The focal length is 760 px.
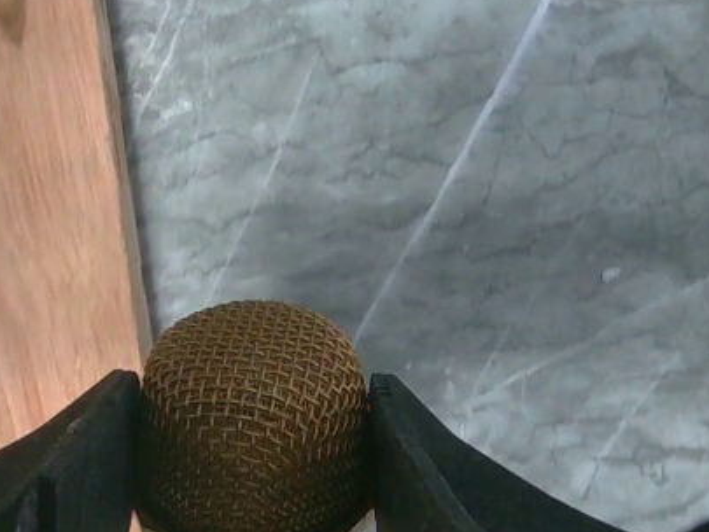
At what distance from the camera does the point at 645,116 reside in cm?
19.2

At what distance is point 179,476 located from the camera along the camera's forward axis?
0.13 meters

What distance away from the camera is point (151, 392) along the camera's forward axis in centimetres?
13.5

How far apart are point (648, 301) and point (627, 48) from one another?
0.208 feet

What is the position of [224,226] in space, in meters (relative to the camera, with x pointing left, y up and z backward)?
(0.033, 0.010, -0.191)

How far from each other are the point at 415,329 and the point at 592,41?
82 mm

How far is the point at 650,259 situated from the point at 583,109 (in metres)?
0.04

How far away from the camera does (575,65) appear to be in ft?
0.62

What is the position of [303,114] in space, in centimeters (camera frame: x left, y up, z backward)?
(1.3, 3.7, -18.6)

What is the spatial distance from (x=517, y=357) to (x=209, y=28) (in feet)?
0.37

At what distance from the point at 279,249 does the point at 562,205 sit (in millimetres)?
72

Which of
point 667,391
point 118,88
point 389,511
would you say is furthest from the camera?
point 667,391

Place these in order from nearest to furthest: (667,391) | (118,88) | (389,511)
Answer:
(389,511)
(118,88)
(667,391)

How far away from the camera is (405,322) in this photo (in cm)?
19.9

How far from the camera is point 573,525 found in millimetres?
78

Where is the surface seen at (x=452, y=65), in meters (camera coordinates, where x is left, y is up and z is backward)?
(-0.023, 0.048, -0.186)

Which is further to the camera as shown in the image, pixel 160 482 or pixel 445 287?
pixel 445 287

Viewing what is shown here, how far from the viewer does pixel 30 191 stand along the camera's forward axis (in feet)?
0.57

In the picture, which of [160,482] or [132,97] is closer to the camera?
[160,482]

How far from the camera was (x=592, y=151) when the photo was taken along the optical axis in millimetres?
193

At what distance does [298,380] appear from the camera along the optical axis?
133 millimetres

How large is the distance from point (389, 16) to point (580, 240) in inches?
2.87
